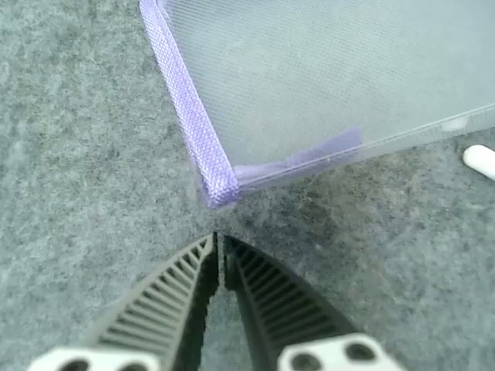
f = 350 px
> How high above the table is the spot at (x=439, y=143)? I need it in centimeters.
approximately 0.0 cm
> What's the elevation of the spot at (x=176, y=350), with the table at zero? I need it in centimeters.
approximately 7.2 cm
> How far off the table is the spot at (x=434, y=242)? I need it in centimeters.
approximately 0.0 cm
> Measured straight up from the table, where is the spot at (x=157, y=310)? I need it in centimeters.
approximately 5.9 cm
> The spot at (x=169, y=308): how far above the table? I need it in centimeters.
approximately 5.9 cm
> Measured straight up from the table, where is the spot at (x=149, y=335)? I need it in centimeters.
approximately 6.7 cm
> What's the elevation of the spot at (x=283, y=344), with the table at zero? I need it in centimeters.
approximately 7.4 cm
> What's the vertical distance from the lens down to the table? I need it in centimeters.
approximately 15.6 cm
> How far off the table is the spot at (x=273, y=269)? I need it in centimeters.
approximately 4.6 cm
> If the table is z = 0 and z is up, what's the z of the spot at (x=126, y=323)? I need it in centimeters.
approximately 6.3 cm
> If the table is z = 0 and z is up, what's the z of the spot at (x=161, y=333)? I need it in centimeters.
approximately 6.7 cm
